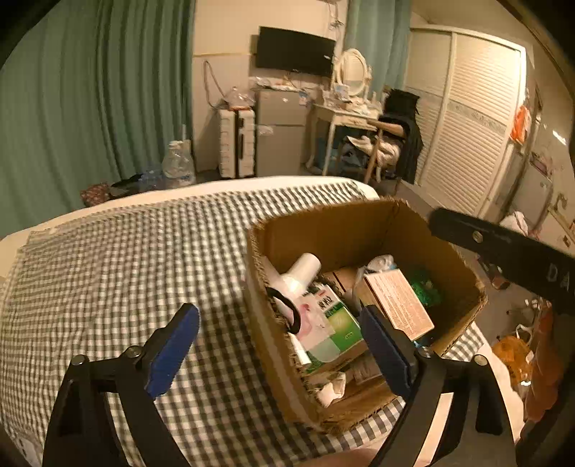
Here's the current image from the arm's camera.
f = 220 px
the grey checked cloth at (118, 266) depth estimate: 0.36 metres
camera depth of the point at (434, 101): 1.44 metres
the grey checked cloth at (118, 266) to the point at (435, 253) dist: 0.56 metres
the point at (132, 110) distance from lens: 1.39 metres
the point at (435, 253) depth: 0.27 metres
